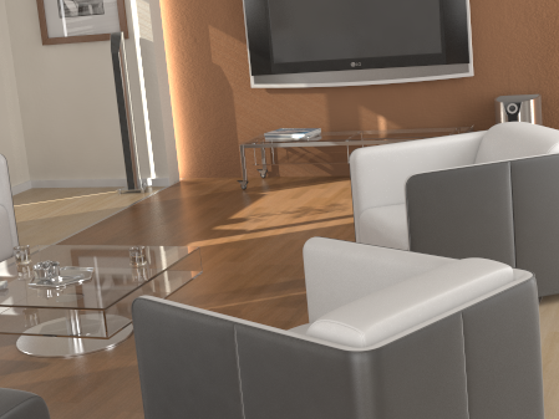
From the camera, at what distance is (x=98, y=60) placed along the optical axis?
8.14 meters

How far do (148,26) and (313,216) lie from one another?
2115mm

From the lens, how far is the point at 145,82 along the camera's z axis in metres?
8.04

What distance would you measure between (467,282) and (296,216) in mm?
3917

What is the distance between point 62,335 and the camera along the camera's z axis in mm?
4429

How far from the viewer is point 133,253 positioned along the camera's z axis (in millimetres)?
4876

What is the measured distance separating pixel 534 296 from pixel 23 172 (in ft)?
20.1

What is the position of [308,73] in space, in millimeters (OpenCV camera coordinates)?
(200, -956, 7767)

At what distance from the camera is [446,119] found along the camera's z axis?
7.58 metres

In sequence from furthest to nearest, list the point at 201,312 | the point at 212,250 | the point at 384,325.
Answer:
the point at 212,250, the point at 201,312, the point at 384,325

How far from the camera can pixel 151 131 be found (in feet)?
26.7

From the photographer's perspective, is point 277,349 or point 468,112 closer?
point 277,349

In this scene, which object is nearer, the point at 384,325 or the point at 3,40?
the point at 384,325

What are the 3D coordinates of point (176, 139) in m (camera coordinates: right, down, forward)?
(-0.79, -0.53, 8.35)

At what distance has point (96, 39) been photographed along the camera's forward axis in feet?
26.5

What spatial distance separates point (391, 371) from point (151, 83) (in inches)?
223

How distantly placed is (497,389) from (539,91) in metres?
4.67

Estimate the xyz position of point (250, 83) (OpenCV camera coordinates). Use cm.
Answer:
(-21, -91, 793)

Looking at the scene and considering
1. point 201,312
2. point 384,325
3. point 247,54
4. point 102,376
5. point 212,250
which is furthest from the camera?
point 247,54

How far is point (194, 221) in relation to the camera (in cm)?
695

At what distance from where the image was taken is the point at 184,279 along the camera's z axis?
16.4ft

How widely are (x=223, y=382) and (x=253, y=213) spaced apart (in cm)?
408

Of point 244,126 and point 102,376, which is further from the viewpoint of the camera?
point 244,126
